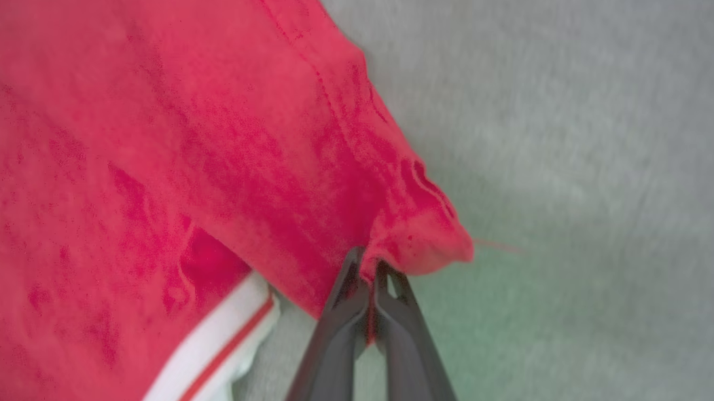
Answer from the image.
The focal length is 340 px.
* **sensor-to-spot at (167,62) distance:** 4.8 inches
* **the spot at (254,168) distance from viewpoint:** 4.7 inches
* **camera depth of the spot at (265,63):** 4.9 inches
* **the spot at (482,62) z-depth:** 5.0 inches
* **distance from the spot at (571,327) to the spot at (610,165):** 2.5 inches
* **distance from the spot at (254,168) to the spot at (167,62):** 2.0 inches
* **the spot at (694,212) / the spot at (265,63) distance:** 6.9 inches
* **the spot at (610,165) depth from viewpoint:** 5.0 inches
